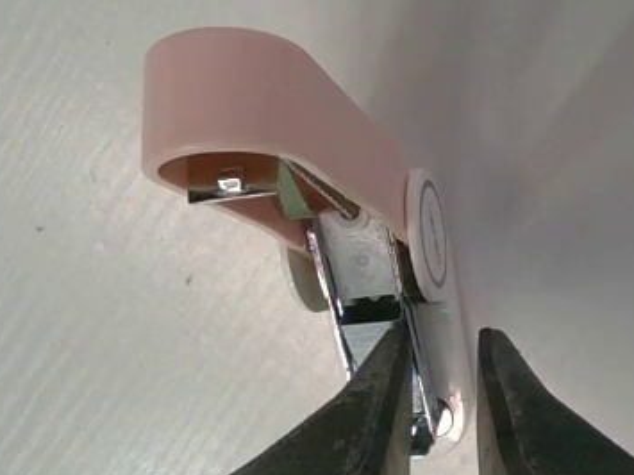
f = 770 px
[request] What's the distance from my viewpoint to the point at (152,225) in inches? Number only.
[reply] 7.2
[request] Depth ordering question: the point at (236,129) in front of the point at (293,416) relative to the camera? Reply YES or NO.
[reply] YES
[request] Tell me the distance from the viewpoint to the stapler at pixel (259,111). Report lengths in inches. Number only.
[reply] 3.6
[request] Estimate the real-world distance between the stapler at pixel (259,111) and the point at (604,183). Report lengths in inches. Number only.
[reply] 3.3
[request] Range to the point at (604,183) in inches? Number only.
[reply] 5.8
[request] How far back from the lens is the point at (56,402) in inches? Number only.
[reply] 8.1
